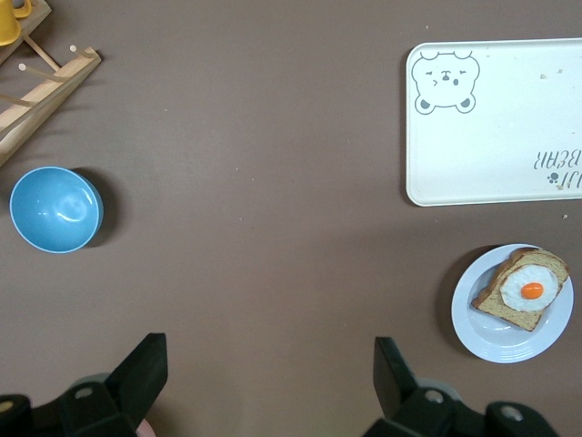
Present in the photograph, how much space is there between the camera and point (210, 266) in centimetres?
61.5

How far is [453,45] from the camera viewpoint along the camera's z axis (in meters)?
0.576

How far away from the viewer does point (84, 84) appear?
1.846 ft

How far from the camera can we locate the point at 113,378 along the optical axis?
117mm

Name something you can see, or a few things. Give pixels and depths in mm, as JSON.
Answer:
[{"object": "plate", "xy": [498, 344], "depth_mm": 633}]

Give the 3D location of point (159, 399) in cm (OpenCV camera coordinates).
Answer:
(-24.8, 32.7, 64.7)

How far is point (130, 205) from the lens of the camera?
0.594m

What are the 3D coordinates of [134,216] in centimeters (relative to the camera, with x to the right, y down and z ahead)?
(-27.1, -1.1, 59.7)

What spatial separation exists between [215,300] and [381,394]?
1.716 feet

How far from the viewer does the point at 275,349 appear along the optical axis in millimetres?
642

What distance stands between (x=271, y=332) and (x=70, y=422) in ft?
1.846

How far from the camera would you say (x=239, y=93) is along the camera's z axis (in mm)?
575

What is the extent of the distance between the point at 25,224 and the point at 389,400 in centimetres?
63.1

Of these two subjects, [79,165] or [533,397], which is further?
[533,397]

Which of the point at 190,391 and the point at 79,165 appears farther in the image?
the point at 190,391

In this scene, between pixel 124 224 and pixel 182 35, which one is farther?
pixel 124 224

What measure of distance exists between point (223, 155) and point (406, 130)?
312 millimetres

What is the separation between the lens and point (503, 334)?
0.636m
